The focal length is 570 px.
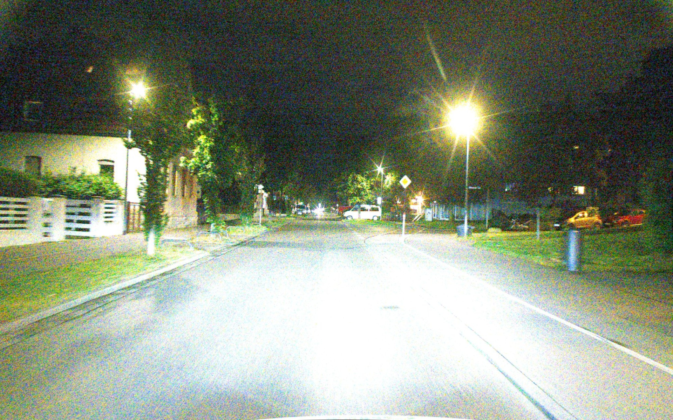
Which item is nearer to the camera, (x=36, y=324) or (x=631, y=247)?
(x=36, y=324)

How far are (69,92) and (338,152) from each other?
44.0m

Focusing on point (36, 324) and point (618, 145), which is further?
point (618, 145)

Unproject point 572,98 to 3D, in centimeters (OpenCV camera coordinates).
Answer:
(2064, -925, 5059)

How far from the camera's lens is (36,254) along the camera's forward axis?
1458 centimetres

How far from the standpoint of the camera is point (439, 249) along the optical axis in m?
22.1

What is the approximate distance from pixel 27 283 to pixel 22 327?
3300 millimetres

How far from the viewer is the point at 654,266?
15.3 metres

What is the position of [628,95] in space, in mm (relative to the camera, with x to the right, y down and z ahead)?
(11647, -4325, 23003)

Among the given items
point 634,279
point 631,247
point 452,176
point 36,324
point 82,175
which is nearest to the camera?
point 36,324

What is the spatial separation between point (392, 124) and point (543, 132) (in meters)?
24.7

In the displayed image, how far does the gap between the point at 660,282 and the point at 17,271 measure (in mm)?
13695

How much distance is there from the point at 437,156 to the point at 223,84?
29677 mm

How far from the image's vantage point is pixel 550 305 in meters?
9.18

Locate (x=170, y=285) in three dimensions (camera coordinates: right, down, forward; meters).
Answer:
(-3.39, 1.48, 11.17)

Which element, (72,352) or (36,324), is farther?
(36,324)

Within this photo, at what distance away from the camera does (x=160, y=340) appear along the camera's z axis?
21.3ft

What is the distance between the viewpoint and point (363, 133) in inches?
2823

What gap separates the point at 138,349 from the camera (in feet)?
20.1

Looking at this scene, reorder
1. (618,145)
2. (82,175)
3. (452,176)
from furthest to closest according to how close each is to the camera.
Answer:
(618,145), (452,176), (82,175)

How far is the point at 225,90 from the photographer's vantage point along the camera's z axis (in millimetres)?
24131

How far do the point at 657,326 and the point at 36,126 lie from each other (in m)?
29.4

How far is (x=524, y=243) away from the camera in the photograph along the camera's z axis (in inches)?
966
